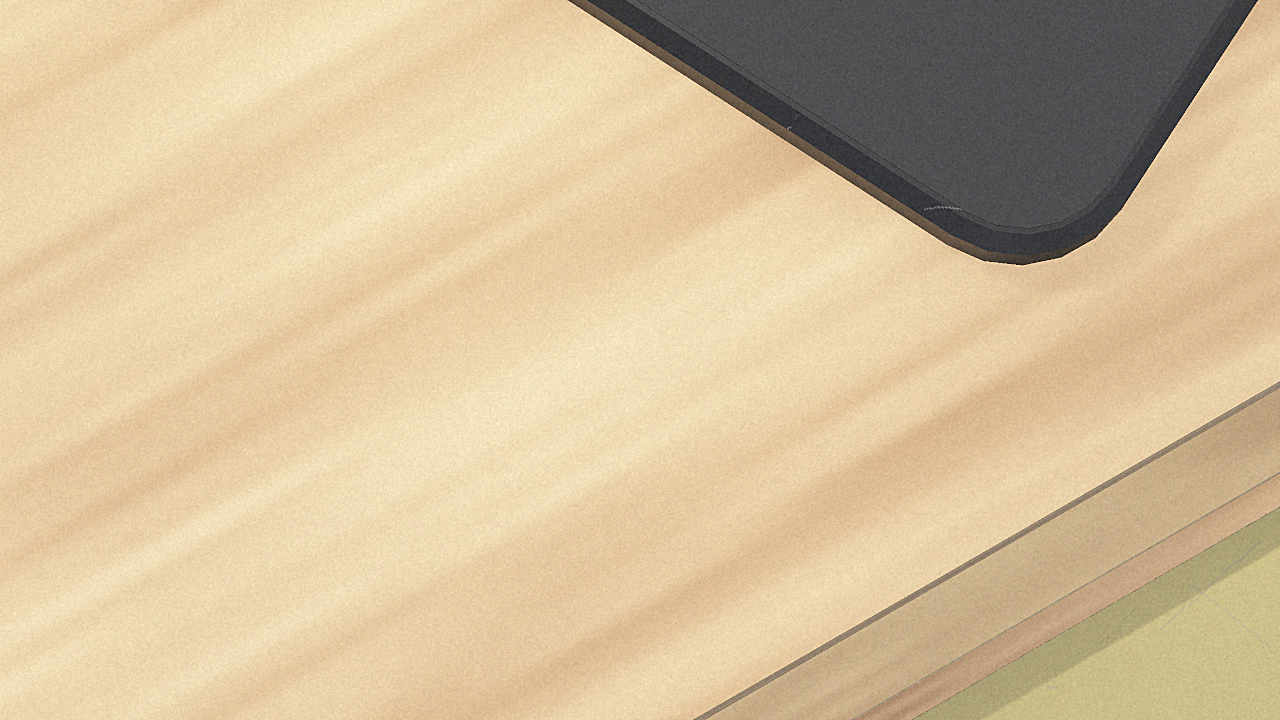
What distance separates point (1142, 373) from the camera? 14.0 inches.
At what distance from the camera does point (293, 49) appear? About 14.1 inches from the camera.
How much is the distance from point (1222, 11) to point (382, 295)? I get 2.9 inches.
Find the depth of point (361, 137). That's 14.1 inches.
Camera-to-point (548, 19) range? It's about 14.2 inches away.
